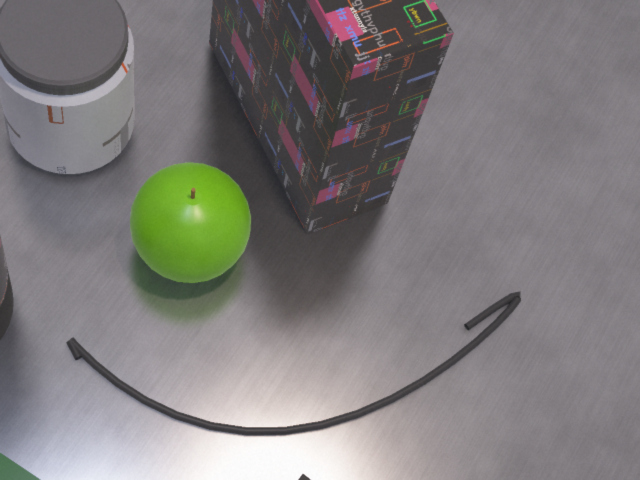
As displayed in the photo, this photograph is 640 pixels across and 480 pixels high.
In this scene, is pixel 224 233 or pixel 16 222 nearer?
pixel 224 233

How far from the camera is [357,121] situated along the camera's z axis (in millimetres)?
725

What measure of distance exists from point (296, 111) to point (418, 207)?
132 millimetres

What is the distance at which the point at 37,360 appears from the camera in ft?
2.582

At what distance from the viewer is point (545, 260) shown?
0.860 meters

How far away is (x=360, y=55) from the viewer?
2.192 ft

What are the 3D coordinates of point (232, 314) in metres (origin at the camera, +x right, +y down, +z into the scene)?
(-0.055, 0.047, 0.816)

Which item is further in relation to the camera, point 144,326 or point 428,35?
point 144,326

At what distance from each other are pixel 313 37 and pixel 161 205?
0.144 meters

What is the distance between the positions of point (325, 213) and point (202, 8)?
18.9 cm

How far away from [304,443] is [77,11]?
29.2 cm

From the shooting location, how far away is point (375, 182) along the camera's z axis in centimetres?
81.9

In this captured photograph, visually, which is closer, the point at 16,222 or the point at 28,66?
the point at 28,66

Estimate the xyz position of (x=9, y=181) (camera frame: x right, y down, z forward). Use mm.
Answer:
(-201, -38, 835)

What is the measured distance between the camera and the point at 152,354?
798 millimetres

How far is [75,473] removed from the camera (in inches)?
29.95

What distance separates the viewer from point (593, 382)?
2.715 feet
